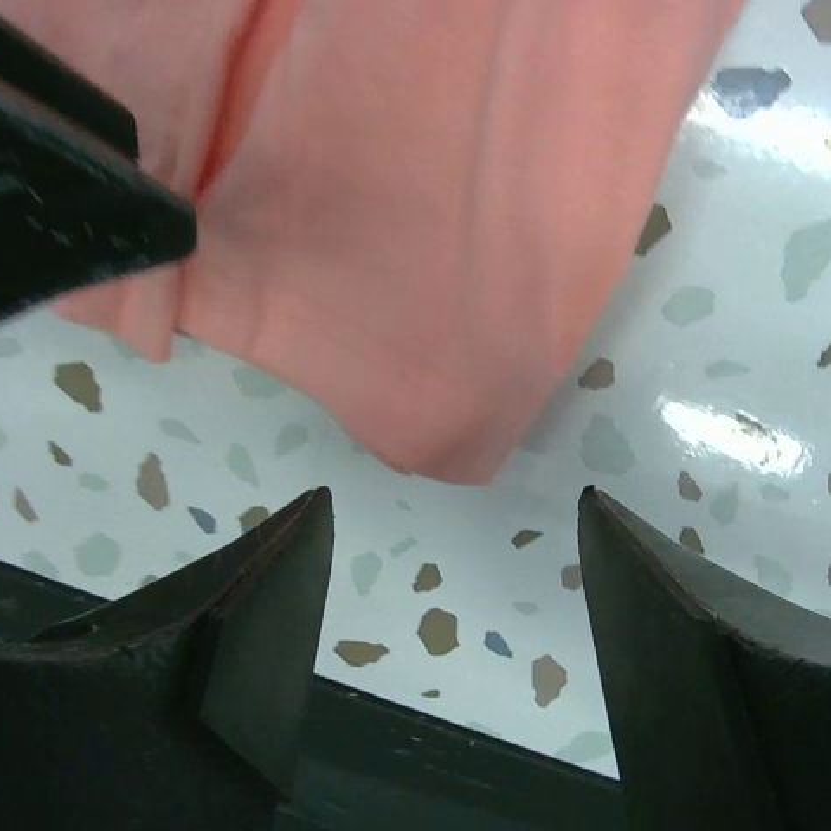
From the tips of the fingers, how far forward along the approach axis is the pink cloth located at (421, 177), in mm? 84 millimetres.
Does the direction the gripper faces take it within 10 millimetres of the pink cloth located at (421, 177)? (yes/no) No.
